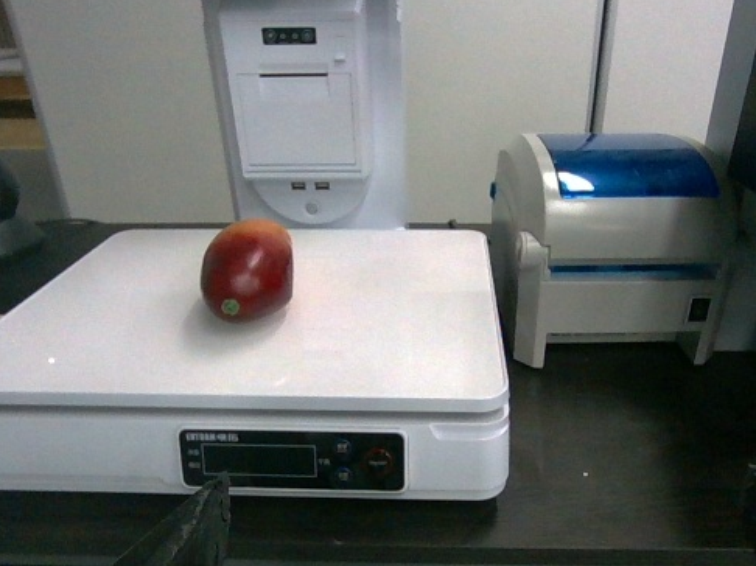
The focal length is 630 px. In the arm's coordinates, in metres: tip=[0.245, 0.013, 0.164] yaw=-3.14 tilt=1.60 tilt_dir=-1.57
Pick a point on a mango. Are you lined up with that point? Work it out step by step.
Mango: pixel (246, 268)
Going straight down, the gripper lands: below the image
Offset right in the image ≈ -0.124 m
Offset up in the image ≈ 0.298 m
Image right, in the arm's axes = (cos(yaw), sin(yaw)) = (cos(-3.14), sin(-3.14)) = (-1.000, -0.002)
Image up, in the arm's axes = (-sin(yaw), cos(yaw)) = (0.002, -1.000)
Move = offset right × image right + offset up × image up = -0.124 × (-1.000, -0.002) + 0.298 × (0.002, -1.000) = (0.125, -0.298) m
Goal = tip + move = (0.245, 0.013) + (0.125, -0.298) = (0.370, -0.285) m
Length of the move = √(0.125² + (-0.298)²) = 0.323 m
Lined up (within 0.02 m)? 0.323 ≥ 0.02, so no
